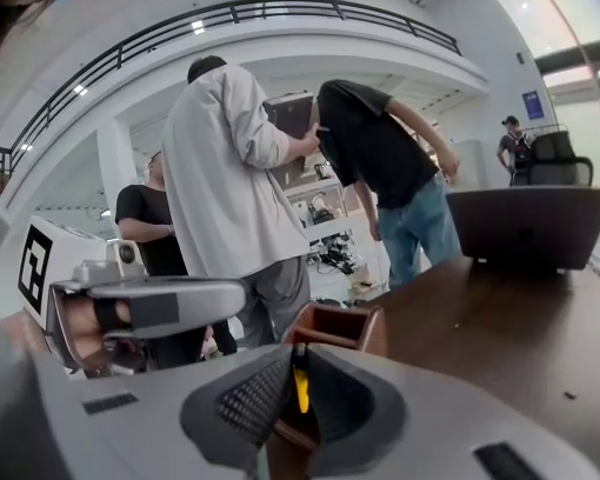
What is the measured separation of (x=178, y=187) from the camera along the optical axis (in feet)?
1.530

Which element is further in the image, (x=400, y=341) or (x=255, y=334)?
(x=255, y=334)

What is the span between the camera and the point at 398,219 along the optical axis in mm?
789

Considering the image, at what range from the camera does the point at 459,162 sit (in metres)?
0.528

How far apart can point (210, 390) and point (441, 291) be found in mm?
421

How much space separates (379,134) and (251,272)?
0.722 m

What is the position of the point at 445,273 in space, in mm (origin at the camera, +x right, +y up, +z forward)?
(352, -77, 354)

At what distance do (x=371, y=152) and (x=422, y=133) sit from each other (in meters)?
0.227

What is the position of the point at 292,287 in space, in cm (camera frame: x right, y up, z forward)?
(-2.5, -15.5, 56.4)

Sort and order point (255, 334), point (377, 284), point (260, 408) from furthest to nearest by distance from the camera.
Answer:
1. point (377, 284)
2. point (255, 334)
3. point (260, 408)

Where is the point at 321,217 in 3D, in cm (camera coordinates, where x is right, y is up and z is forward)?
(42.6, 45.3, 346.5)

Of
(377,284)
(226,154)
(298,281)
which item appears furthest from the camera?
(377,284)

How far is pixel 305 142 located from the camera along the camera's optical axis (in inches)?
21.46

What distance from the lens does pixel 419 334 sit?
0.228m

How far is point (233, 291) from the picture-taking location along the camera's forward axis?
0.112 metres

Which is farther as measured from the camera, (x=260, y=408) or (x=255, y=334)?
(x=255, y=334)

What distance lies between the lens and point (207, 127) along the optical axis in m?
0.379

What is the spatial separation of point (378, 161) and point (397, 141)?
0.115 m

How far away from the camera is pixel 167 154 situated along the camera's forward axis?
45.6 centimetres

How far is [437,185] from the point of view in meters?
0.610

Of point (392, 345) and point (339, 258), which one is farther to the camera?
point (339, 258)

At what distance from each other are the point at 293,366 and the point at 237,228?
1.302 ft

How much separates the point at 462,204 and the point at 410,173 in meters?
0.456
